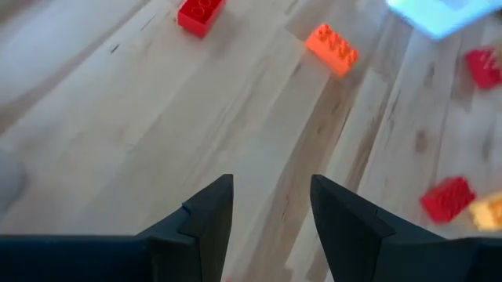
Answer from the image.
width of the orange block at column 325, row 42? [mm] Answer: 35 millimetres.
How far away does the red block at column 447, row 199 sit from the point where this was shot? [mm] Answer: 297 millimetres.
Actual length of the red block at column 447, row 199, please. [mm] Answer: 64 millimetres.
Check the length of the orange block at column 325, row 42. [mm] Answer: 64 millimetres.
